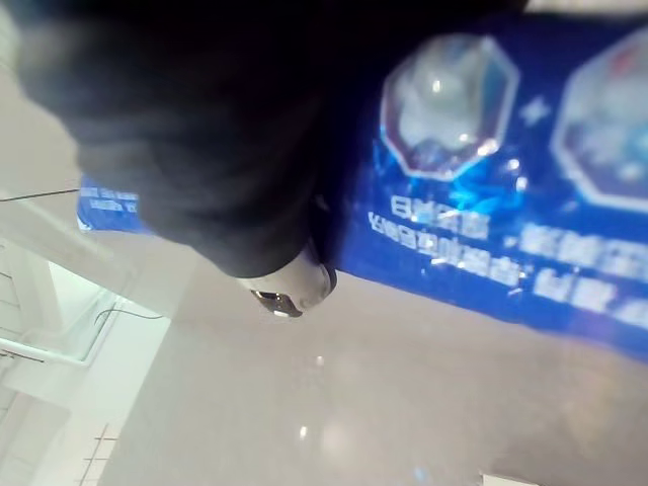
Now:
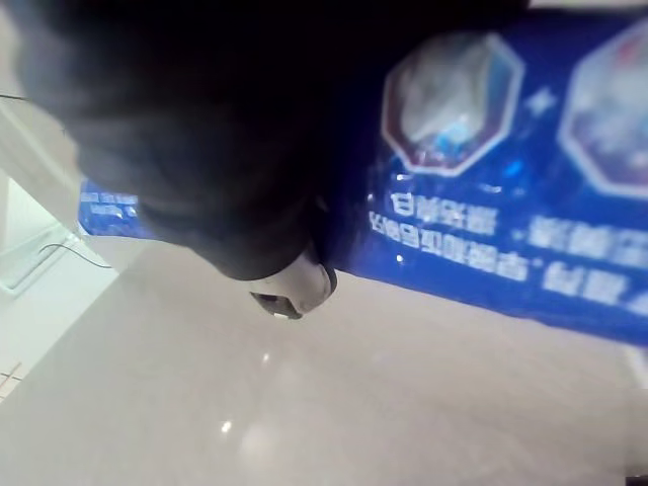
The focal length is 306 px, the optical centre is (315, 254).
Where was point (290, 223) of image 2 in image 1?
on the gripper
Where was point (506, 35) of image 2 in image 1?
on the gripper
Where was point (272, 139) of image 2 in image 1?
on the gripper
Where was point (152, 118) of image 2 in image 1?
on the gripper
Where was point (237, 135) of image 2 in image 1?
on the gripper
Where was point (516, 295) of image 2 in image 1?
on the gripper
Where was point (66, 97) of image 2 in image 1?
on the gripper
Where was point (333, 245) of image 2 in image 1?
on the gripper
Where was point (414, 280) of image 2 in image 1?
on the gripper
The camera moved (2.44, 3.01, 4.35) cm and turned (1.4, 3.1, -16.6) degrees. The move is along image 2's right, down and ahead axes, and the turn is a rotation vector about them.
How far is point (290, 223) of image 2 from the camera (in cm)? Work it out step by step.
Match in image 1: it moves with the camera, so can't triangulate
Depth: about 7.6 cm
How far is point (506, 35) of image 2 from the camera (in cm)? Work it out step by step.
Match in image 1: it moves with the camera, so can't triangulate
Depth: about 5.0 cm
